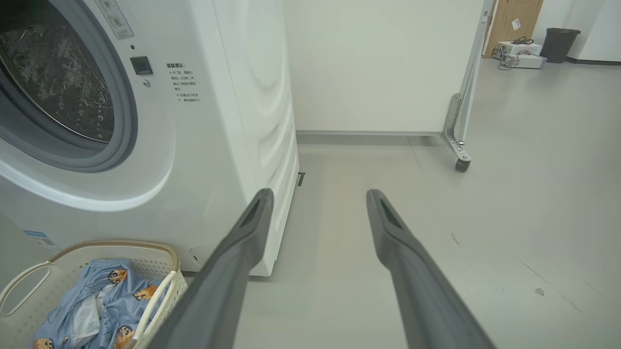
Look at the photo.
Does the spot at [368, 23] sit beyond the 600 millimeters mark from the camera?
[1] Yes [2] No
[1]
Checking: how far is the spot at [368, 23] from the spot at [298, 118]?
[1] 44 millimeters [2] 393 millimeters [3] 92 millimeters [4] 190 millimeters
[2]
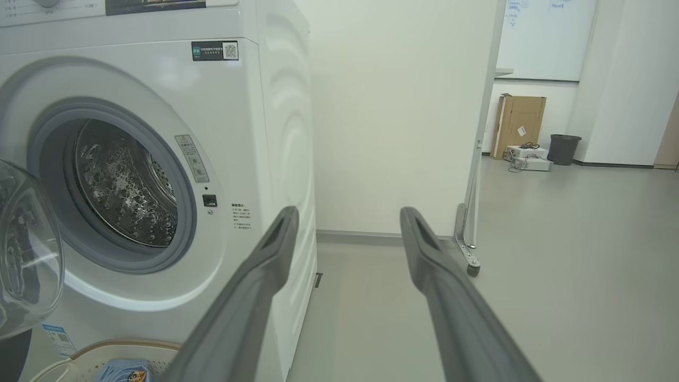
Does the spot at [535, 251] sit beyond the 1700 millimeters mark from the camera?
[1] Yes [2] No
[2]
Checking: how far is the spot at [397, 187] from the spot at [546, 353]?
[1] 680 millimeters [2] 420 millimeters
[1]
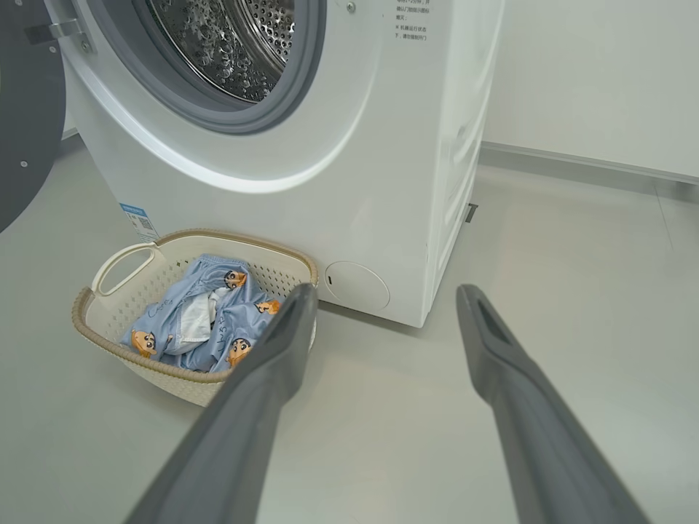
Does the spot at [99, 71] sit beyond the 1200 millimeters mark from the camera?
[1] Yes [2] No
[2]
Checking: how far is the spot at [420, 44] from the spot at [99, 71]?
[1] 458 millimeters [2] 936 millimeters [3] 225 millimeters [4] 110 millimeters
[1]
